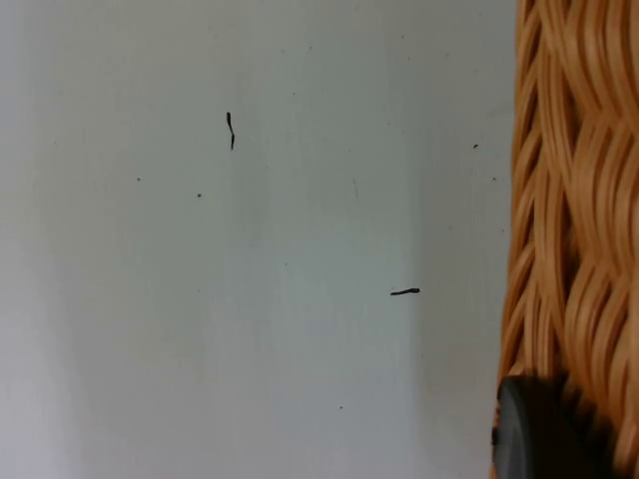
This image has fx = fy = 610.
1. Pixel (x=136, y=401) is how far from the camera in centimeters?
23.0 cm
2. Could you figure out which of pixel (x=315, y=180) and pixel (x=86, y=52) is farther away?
Pixel (x=315, y=180)
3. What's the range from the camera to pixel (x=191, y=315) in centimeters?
23.4 cm
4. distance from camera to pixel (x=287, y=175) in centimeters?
24.1 cm
